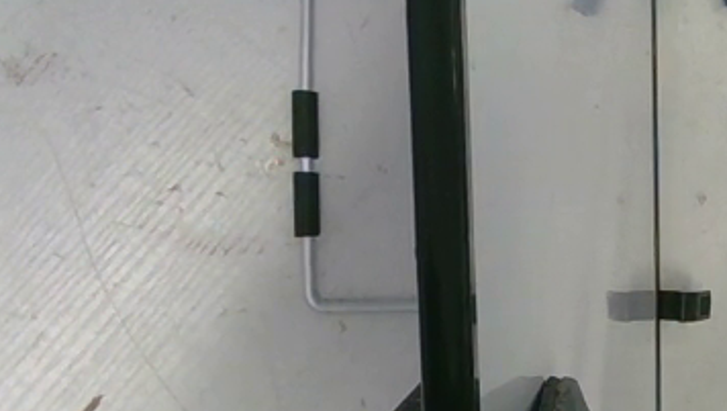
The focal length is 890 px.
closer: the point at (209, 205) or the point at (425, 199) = the point at (425, 199)
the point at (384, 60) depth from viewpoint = 37 cm
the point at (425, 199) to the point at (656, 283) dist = 32 cm
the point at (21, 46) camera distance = 36 cm
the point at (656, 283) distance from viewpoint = 38 cm
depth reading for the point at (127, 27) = 36 cm
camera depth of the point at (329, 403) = 37 cm
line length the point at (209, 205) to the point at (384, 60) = 9 cm
